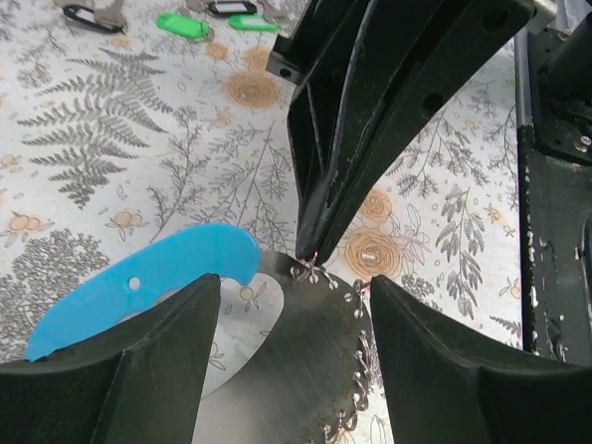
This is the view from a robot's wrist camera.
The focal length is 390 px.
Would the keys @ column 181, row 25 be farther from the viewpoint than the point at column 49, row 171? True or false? true
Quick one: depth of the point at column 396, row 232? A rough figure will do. 27 centimeters
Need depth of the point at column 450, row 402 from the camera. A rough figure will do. 7 centimeters
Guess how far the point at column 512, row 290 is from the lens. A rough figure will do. 26 centimeters
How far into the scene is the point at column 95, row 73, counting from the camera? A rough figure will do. 31 centimeters
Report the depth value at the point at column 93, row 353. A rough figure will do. 7 centimeters
